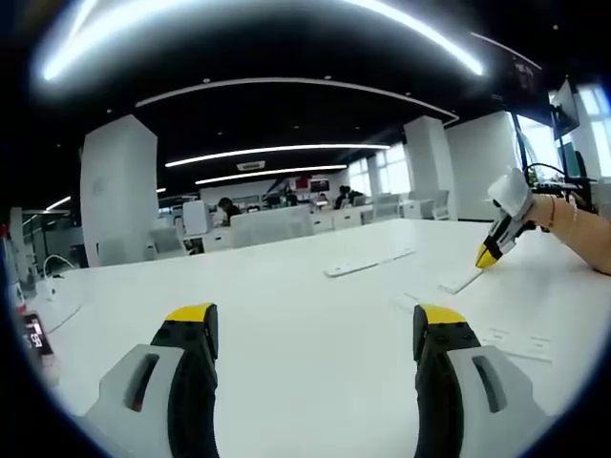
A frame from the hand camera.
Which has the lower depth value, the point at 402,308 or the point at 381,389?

The point at 381,389 is in front.

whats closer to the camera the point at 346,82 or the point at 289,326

The point at 289,326, it seems.

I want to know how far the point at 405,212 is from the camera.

Somewhere near 3.085 m.

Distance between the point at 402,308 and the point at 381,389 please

My estimate is 0.165 m.

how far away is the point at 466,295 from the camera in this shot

Looks like 0.266 m.

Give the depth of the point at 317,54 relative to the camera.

1.908 m.

